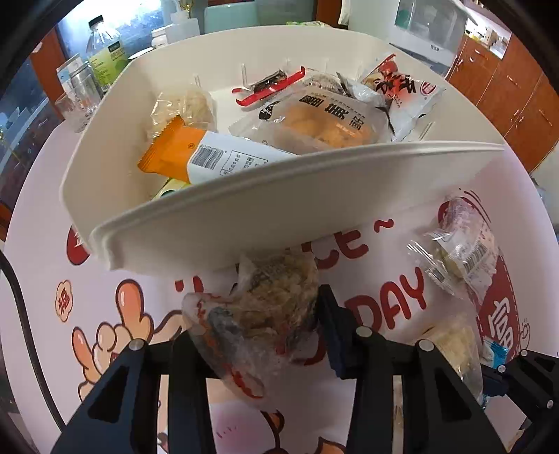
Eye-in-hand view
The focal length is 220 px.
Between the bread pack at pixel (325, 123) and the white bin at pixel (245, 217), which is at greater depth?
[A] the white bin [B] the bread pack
[B]
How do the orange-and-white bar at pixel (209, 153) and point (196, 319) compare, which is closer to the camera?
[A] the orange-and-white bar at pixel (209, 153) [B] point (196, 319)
[B]
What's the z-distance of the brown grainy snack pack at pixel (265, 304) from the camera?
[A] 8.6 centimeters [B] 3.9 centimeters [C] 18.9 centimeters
[A]
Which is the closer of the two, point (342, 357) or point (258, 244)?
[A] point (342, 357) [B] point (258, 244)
[A]
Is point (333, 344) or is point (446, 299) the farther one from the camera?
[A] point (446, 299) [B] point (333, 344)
[A]
